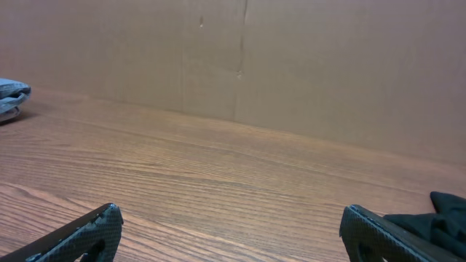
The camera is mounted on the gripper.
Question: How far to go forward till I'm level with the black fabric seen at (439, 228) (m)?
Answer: The black fabric seen at (439, 228) is 0.180 meters ahead.

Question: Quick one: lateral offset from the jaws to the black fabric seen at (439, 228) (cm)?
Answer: That's 30.1 centimeters right.

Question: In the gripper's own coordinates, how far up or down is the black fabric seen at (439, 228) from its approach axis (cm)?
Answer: The up/down move of the end effector in its own frame that lines it up with the black fabric seen at (439, 228) is 19.9 centimeters down.

